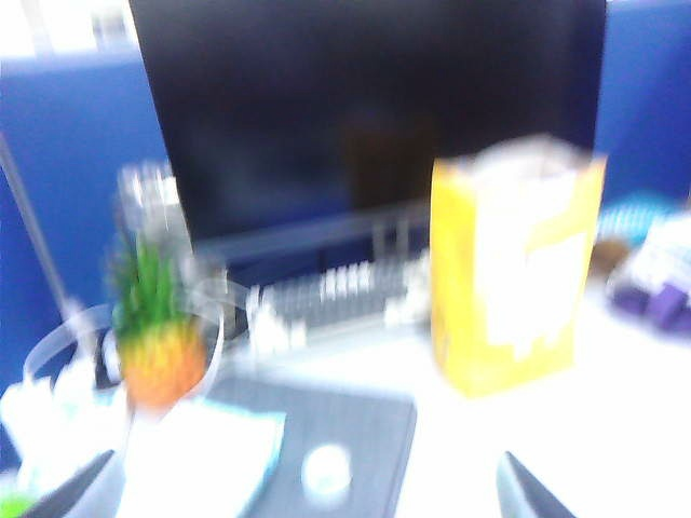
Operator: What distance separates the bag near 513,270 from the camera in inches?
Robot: 19.4
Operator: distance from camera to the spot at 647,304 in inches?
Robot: 26.9
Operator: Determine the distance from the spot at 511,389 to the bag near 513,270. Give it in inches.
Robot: 7.0
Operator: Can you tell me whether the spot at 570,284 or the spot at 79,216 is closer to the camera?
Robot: spot at 570,284
